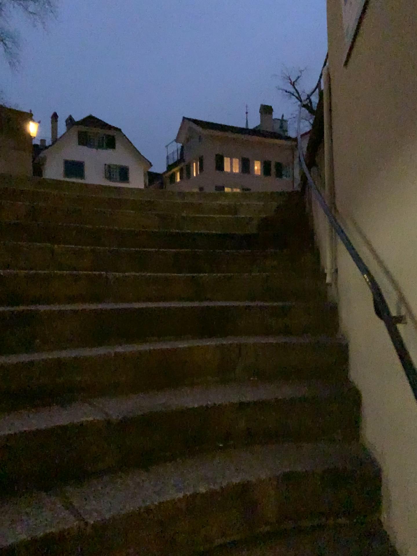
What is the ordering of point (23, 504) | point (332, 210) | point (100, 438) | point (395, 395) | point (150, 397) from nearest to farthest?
point (23, 504) < point (395, 395) < point (100, 438) < point (150, 397) < point (332, 210)

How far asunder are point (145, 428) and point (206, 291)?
1.14 meters

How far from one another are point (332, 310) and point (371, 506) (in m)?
1.15

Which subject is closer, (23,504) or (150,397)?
(23,504)

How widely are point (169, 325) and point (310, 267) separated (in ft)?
3.79

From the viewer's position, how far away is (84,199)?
360 centimetres

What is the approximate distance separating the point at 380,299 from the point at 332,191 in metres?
1.17

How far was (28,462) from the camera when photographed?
1.40 metres

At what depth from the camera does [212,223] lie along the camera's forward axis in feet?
11.7

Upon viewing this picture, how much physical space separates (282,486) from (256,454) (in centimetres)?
15

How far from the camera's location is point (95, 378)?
6.14ft

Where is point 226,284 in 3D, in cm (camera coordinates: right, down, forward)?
(11, 8, 277)

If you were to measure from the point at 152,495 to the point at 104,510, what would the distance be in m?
0.14

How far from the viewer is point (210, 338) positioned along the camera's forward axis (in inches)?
87.4

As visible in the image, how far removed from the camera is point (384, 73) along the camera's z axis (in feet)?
4.65

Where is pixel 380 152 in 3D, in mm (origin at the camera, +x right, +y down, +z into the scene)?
(553, -384, 1479)

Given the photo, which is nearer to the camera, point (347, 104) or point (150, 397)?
point (150, 397)

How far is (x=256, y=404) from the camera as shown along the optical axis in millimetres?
1849

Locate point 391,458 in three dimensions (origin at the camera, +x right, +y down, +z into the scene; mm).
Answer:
(553, 562, 1393)

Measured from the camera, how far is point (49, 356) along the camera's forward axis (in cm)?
184

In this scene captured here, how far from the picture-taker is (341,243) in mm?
2256

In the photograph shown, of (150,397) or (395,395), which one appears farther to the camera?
(150,397)

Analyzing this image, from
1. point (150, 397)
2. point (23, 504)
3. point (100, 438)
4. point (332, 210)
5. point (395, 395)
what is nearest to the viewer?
point (23, 504)
